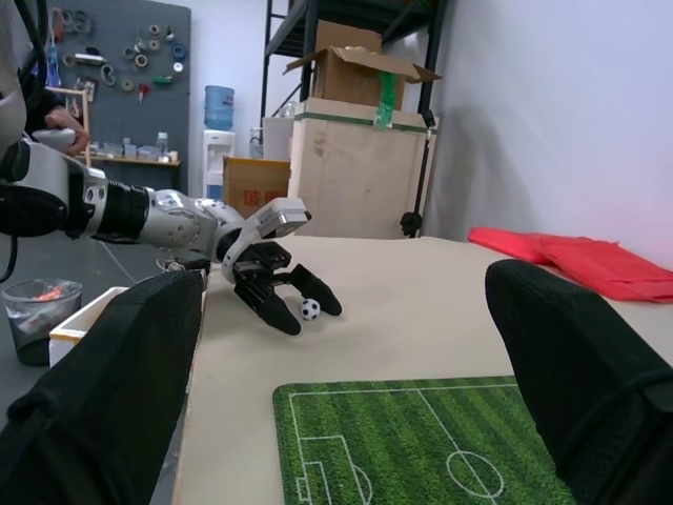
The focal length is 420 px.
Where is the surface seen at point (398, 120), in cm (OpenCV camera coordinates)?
(18.7, -36.9, 117.5)

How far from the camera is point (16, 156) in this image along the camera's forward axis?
1.042 feet

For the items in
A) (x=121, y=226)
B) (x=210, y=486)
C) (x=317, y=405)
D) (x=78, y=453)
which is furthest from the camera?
(x=121, y=226)

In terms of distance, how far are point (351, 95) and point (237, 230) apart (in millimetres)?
810

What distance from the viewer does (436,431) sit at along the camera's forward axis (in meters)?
0.275

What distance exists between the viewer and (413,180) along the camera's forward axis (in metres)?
1.247

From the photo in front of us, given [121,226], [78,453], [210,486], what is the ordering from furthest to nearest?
[121,226], [210,486], [78,453]

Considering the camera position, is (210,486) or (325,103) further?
(325,103)

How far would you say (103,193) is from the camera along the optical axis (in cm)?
38.7

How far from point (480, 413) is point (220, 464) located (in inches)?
7.23

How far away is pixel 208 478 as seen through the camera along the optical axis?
0.222 metres

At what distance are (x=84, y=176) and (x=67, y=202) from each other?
3.2 centimetres

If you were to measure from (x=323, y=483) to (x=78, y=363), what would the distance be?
202mm

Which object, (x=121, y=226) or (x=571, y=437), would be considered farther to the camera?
(x=121, y=226)

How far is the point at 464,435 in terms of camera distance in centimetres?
27.4

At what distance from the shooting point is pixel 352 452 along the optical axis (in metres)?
0.249

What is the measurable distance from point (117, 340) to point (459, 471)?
24.0 centimetres

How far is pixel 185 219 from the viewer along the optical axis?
0.439 meters

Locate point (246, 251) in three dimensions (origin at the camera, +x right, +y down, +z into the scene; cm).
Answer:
(-9.0, 0.2, 43.5)

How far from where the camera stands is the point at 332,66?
110.7 centimetres

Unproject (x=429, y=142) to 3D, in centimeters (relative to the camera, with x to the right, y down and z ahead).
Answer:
(28.7, -31.8, 122.1)

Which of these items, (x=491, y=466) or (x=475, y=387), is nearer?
(x=491, y=466)

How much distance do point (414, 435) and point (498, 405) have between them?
3.28 inches
